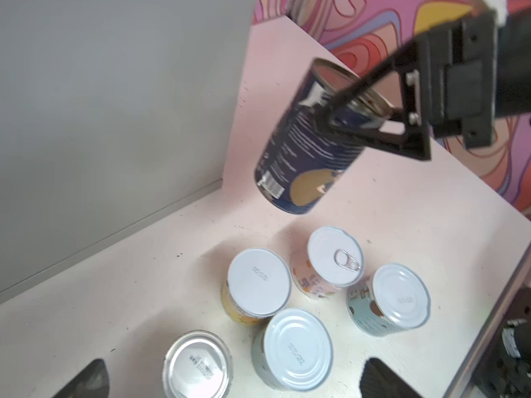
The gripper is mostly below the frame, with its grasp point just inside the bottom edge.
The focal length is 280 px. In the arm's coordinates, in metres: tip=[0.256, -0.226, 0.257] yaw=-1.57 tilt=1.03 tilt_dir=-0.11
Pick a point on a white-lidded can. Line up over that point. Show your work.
White-lidded can: pixel (388, 301)
Going straight down, the gripper lands at: (199, 392)
Error right in the image ~ 0.217 m
Error up in the image ~ 0.086 m
Image right, in the arm's axes = (cos(yaw), sin(yaw)) = (cos(-1.57), sin(-1.57)) = (0.001, -1.000)
Image up, in the arm's axes = (-sin(yaw), cos(yaw)) = (1.000, 0.001)
Move = error right * image right + error up * image up = 0.217 * (0.001, -1.000) + 0.086 * (1.000, 0.001) = (0.086, -0.217) m
Target = tip + move = (0.256, -0.226) + (0.086, -0.217) = (0.342, -0.443) m
Length of the move = sqrt(0.086**2 + (-0.217)**2) = 0.233 m
Lined up before moving (within 0.02 m)? 0.233 >= 0.02, so no
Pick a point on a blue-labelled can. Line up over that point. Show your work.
Blue-labelled can: pixel (305, 159)
Going straight down, the gripper lands at: (199, 392)
Error right in the image ~ 0.070 m
Error up in the image ~ 0.151 m
Image right, in the arm's axes = (cos(yaw), sin(yaw)) = (cos(-1.57), sin(-1.57)) = (0.001, -1.000)
Image up, in the arm's axes = (-sin(yaw), cos(yaw)) = (1.000, 0.001)
Move = error right * image right + error up * image up = 0.070 * (0.001, -1.000) + 0.151 * (1.000, 0.001) = (0.151, -0.070) m
Target = tip + move = (0.256, -0.226) + (0.151, -0.070) = (0.407, -0.296) m
Length of the move = sqrt(0.151**2 + (-0.070)**2) = 0.166 m
Lined up before moving (within 0.02 m)? 0.166 >= 0.02, so no
